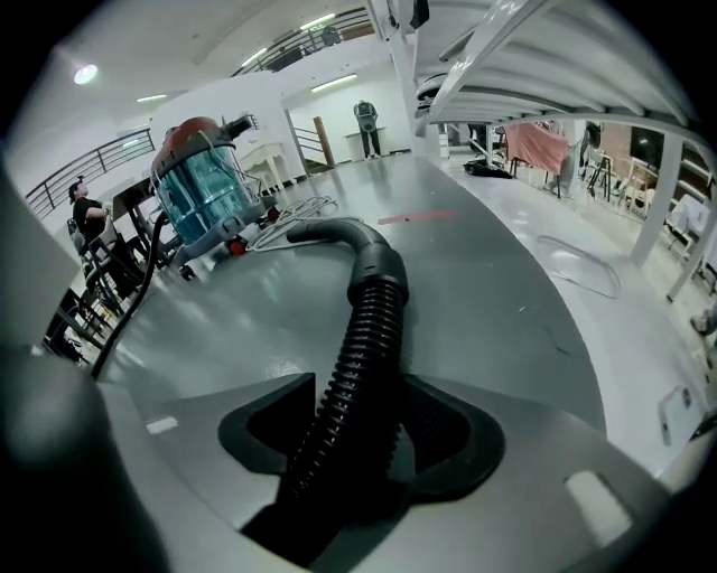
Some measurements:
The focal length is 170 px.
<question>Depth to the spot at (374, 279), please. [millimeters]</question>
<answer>113 mm</answer>
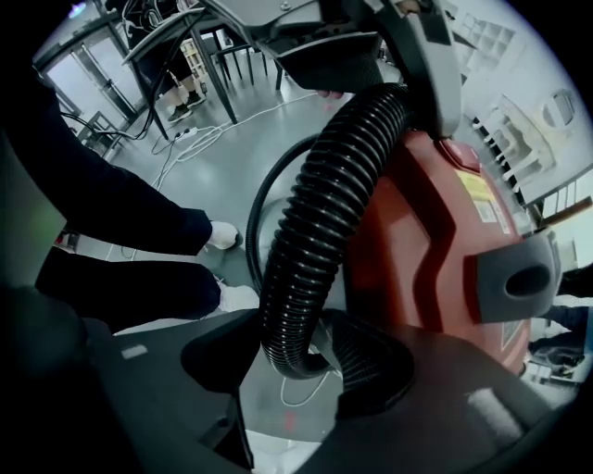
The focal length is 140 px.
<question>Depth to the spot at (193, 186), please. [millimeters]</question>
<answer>594 mm</answer>
